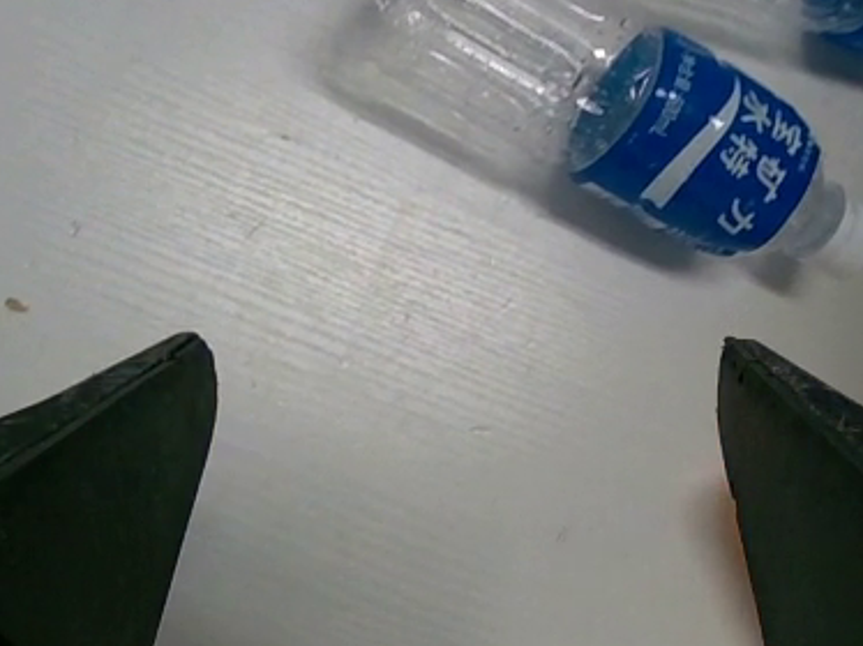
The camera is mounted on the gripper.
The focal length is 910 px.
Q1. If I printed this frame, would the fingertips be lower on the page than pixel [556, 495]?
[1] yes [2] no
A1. 2

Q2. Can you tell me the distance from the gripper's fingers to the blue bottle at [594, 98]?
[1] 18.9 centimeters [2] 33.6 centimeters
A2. 1

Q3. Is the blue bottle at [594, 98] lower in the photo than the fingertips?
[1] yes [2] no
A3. 2

